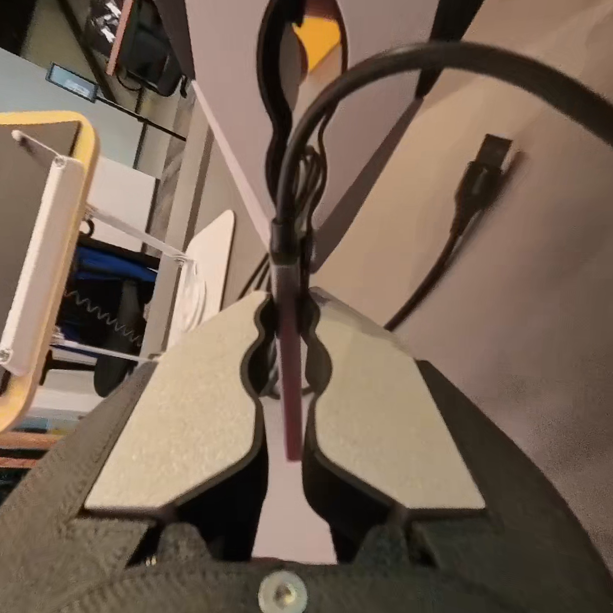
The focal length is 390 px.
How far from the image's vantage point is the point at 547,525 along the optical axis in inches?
2.39

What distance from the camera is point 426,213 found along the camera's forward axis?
21.4cm

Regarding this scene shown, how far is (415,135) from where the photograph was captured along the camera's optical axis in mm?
238

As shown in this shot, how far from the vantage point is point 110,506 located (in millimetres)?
60

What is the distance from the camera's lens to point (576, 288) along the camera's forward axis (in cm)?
14.6

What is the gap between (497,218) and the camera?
0.590ft

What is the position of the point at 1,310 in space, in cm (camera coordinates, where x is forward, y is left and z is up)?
(34.8, 28.4, -0.5)

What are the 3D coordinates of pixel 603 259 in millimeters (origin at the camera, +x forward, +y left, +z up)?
(142, -102, 15)

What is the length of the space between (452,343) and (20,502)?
0.166 meters

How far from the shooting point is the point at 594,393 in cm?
13.3

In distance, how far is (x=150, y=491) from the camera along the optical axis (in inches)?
2.46

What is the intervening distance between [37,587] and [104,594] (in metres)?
0.012

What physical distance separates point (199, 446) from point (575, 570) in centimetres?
6.1

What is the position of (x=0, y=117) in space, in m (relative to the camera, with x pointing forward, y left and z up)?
(0.429, 0.342, 0.209)

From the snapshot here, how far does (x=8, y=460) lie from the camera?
2.051 meters
